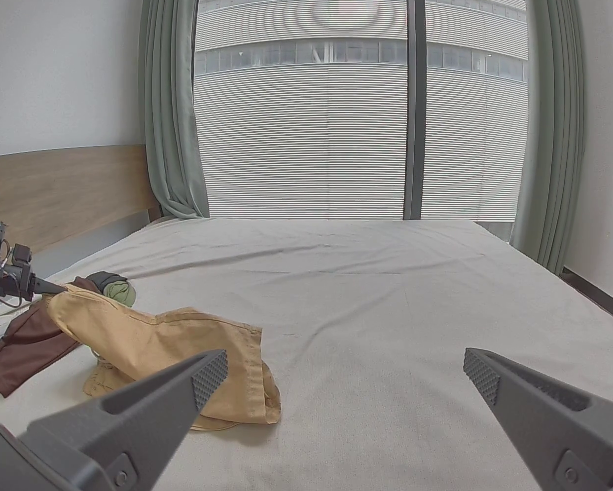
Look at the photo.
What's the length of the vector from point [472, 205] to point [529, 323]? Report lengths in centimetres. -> about 109.3 cm
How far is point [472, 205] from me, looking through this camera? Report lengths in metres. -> about 1.347 m
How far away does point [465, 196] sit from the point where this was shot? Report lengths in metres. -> about 1.338 m
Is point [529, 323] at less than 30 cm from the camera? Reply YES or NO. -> NO
